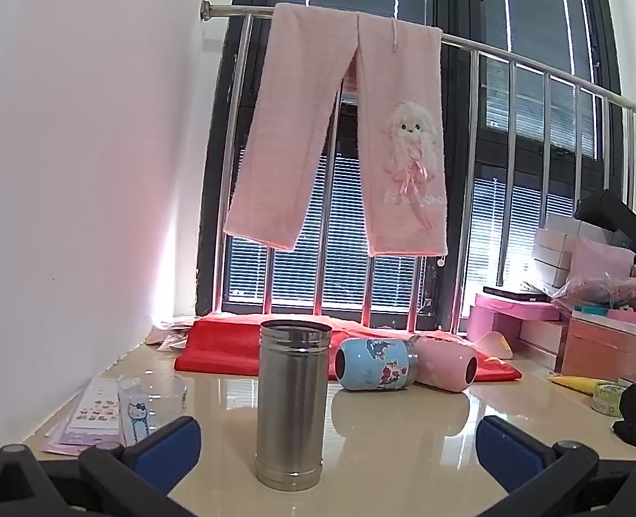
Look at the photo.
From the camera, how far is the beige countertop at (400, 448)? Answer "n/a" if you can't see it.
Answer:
roughly 45.9 cm
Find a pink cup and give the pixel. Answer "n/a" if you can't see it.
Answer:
(444, 364)
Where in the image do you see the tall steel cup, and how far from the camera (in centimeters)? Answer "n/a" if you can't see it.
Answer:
(293, 404), 35.7 cm
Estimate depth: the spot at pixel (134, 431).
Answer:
roughly 31.9 cm
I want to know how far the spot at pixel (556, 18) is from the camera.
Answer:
roughly 132.8 cm
